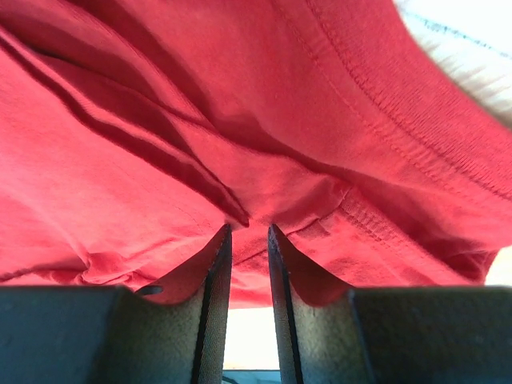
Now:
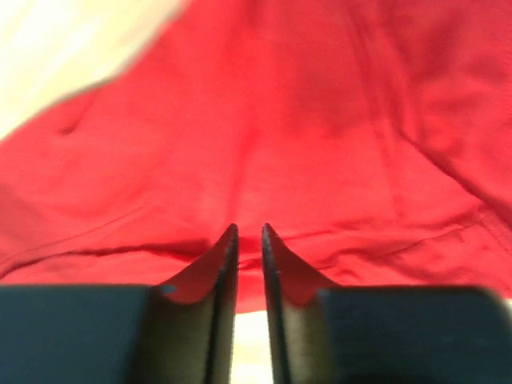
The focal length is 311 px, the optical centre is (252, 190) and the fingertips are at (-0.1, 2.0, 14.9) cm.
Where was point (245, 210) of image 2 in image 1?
[81, 227]
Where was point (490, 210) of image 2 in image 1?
[348, 189]
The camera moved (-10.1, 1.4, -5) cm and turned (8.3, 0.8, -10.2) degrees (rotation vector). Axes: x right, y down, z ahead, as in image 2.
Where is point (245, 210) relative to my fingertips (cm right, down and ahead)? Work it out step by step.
Same point in image 1: (81, 227)
Lens distortion: small
Corrected for the turn = (81, 227) rotated by (-8.3, -0.8, 10.2) degrees = (64, 241)
Parallax in x = 64 - 245 = -181 px
Pixels from centre = 64 - 252 = -188 px
Depth = (focal length · move right - pixels from centre · move ahead) / parallax = (311 · (-10.1) - (-188) · (-5)) / (-181) = (-3141.1 - 940) / (-181) = -4081.1 / (-181) = 22.5 cm
Right of the camera = (x - centre x) · depth / focal length = (245 - 252) · 22.5 / 311 = -0.5 cm
Down from the camera = (y - centre y) · depth / focal length = (210 - 190) · 22.5 / 311 = 1.4 cm
Offset = (right, down, depth) - fingertips = (-0.5, 1.4, 22.5) - (-0.1, 2.0, 14.9) = (-0.4, -0.6, 7.6) cm
Is that point where the fingertips would close? no
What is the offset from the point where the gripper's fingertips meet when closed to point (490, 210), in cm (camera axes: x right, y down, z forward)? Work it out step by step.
Same point in image 1: (348, 189)
Lens distortion: small
Corrected for the turn = (348, 189) rotated by (-8.3, -0.8, 10.2) degrees = (339, 251)
Parallax in x = 339 - 490 = -151 px
Pixels from centre = 339 - 252 = 87 px
Depth = (focal length · move right - pixels from centre · move ahead) / parallax = (311 · (-10.1) - 87 · (-5)) / (-151) = (-3141.1 - (-435)) / (-151) = -2706.1 / (-151) = 17.9 cm
Right of the camera ≈ 13.9 cm
Down from the camera ≈ 1.1 cm
Offset = (right, down, depth) - fingertips = (13.9, 1.1, 17.9) - (-0.1, 2.0, 14.9) = (14.0, -0.9, 3.0) cm
Is that point where the fingertips would close? no
